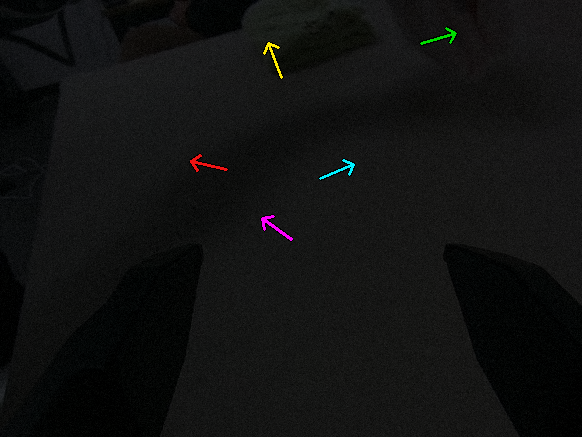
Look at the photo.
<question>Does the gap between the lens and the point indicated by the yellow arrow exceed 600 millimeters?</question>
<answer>No</answer>
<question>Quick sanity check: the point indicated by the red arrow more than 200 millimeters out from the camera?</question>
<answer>Yes</answer>
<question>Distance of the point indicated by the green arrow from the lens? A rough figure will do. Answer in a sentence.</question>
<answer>From the viewpoint of this photo, the point indicated by the green arrow is 313 millimeters away.</answer>
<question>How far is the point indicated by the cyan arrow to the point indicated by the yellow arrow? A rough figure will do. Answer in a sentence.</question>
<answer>The 3D distance between the point indicated by the cyan arrow and the point indicated by the yellow arrow comes to 266 millimeters.</answer>
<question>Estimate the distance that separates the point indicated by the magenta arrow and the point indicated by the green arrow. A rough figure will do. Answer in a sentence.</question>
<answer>The Euclidean distance from the point indicated by the magenta arrow to the point indicated by the green arrow measures 237 millimeters.</answer>
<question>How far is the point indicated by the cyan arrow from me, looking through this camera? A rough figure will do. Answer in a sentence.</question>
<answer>Along the camera's viewing axis, the point indicated by the cyan arrow is 305 millimeters out.</answer>
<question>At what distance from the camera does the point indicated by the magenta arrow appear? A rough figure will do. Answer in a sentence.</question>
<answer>Seen from the camera, the point indicated by the magenta arrow lies at a depth of 278 millimeters.</answer>
